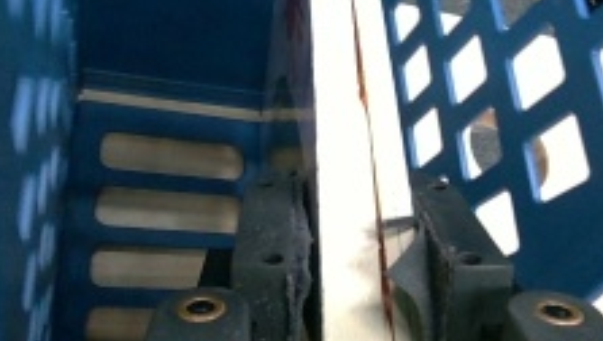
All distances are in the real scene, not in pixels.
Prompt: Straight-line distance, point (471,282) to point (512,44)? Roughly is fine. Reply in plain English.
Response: Taking depth into account, point (471,282) and point (512,44) are 6 centimeters apart.

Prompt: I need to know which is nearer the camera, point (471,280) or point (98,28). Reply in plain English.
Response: The nearer to the camera, of point (471,280) and point (98,28), is point (471,280).

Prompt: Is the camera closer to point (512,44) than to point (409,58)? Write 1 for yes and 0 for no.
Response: 1

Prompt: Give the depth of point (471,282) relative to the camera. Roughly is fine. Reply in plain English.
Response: Along the camera's viewing axis, point (471,282) is 8 centimeters out.

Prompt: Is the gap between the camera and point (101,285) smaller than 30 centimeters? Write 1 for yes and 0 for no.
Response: 1

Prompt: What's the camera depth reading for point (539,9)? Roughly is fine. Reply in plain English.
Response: From the lens, point (539,9) is about 11 centimeters away.

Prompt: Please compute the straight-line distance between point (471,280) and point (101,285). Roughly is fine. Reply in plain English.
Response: The direct distance between point (471,280) and point (101,285) works out to 17 centimeters.

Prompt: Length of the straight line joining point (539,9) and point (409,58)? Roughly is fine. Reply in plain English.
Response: As the crow flies, point (539,9) to point (409,58) is 5 centimeters.

